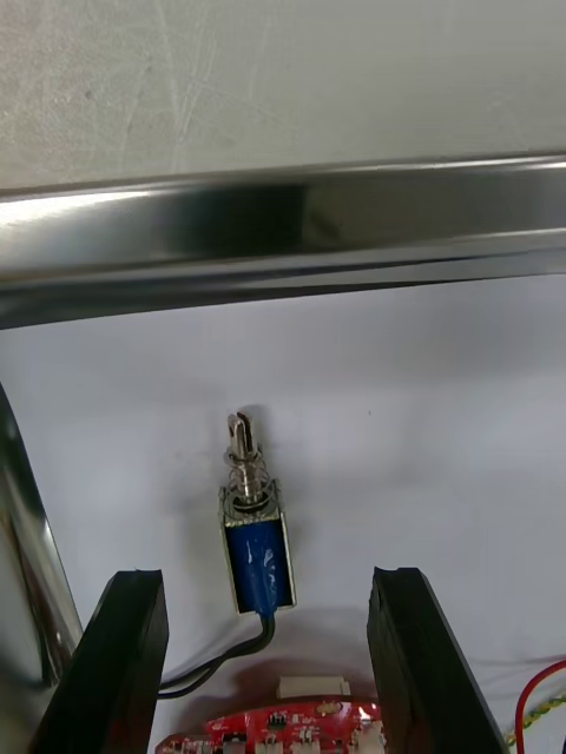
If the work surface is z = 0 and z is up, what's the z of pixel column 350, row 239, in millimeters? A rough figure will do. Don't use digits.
twenty-nine millimetres
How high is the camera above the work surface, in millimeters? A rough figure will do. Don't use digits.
ninety-eight millimetres
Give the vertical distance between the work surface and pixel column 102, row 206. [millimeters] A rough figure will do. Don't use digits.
twenty-eight millimetres
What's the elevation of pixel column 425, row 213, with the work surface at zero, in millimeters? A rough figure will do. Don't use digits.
twenty-nine millimetres
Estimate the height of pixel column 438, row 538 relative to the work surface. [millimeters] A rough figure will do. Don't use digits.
zero millimetres
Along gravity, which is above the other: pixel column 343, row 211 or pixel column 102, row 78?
pixel column 343, row 211
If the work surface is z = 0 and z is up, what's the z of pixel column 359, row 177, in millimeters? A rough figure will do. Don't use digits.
thirty millimetres
